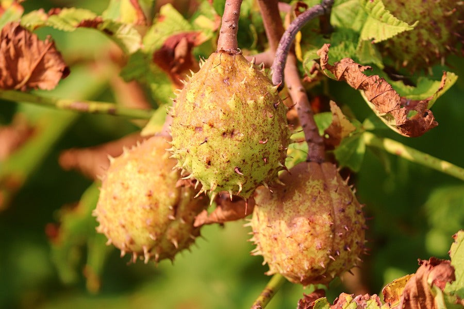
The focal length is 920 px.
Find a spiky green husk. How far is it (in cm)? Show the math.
Pixel: (230, 126)
Endpoints: (221, 52), (238, 194)
Apparent size = √((238 − 221)² + (194 − 52)²) = 143 px
True size ≈ 5.5 cm
Depth = focal length × true size / apparent size = 920 × 5.5 / 143 = 35.4 cm
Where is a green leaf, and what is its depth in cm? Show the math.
Pixel: (82, 15)
Endpoints: (27, 14), (141, 37)
Apparent size = √((141 − 27)² + (37 − 14)²) = 116 px
True size ≈ 5.7 cm
Depth = focal length × true size / apparent size = 920 × 5.7 / 116 = 45.2 cm
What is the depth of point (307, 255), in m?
0.374
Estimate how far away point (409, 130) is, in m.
0.369
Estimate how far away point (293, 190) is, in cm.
38.0
